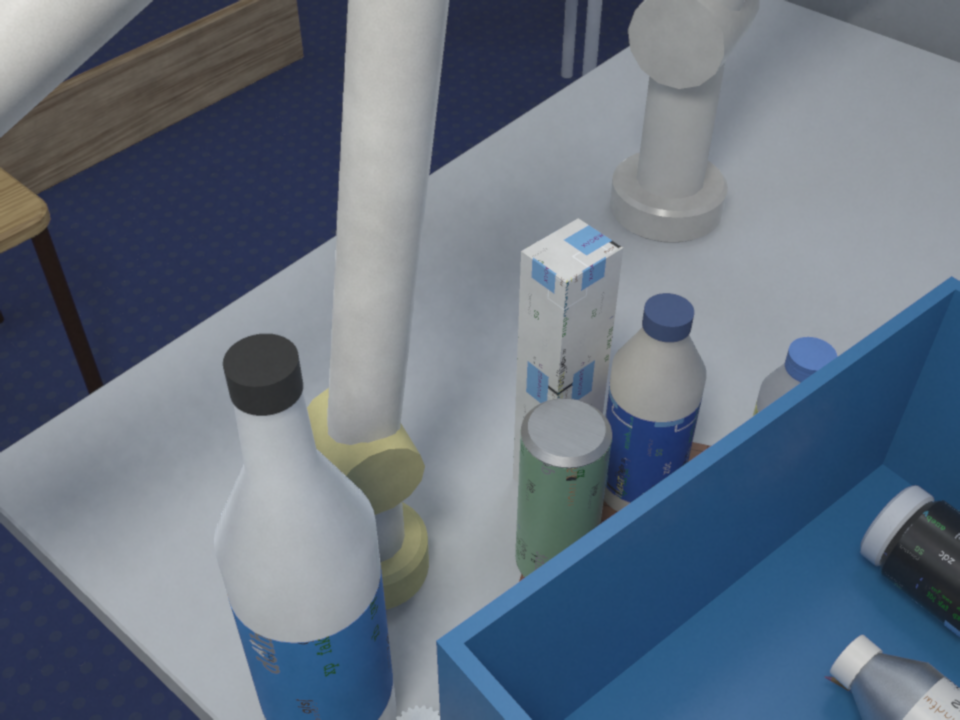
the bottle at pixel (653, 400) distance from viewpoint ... 66.2 cm
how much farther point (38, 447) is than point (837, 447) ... 10.6 cm
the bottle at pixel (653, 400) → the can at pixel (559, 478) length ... 8.7 cm
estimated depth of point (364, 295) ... 52.9 cm
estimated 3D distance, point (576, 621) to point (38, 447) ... 44.3 cm
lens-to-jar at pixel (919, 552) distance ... 65.9 cm
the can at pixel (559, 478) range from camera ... 61.7 cm
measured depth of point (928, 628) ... 68.1 cm
